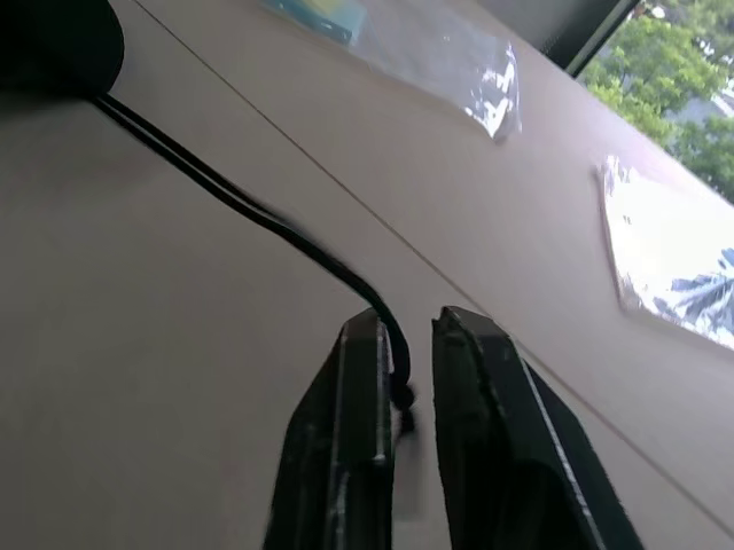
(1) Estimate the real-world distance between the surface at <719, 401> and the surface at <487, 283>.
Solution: 19.3 centimetres
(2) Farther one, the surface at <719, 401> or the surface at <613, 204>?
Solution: the surface at <613, 204>
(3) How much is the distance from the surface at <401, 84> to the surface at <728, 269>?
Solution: 34.1 centimetres
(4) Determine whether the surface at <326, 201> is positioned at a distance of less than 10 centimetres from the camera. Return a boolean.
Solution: false
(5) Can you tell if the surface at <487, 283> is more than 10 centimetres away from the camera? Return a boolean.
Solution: true
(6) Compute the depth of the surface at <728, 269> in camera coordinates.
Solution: 40.8 centimetres
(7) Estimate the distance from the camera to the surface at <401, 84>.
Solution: 36.4 centimetres
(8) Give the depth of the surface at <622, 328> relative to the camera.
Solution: 31.4 centimetres
